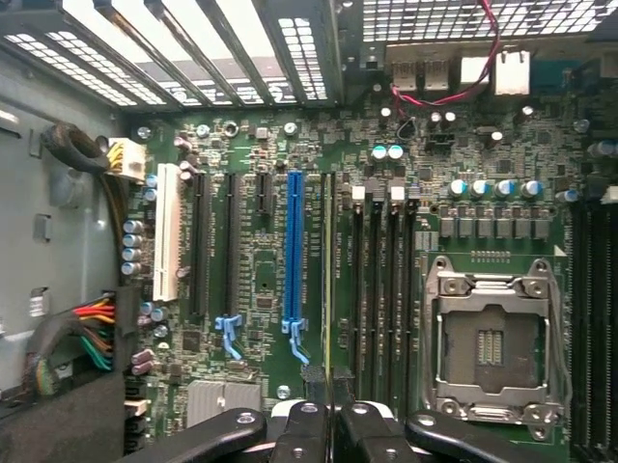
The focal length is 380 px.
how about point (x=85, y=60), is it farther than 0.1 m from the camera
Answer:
Yes
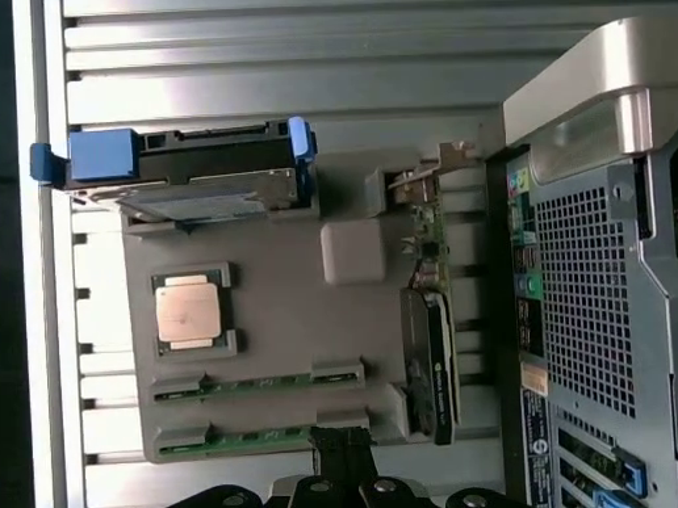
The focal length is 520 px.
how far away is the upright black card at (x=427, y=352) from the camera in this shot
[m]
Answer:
~0.303 m
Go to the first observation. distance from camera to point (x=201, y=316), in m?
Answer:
~0.247 m
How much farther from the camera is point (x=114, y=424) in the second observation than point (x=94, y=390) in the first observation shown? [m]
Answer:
0.162 m
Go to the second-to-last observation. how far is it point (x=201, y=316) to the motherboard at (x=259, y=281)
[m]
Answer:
~0.045 m
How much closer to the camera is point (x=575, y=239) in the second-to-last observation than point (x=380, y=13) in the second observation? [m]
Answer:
0.171 m
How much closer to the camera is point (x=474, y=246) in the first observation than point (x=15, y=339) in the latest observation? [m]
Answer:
0.973 m
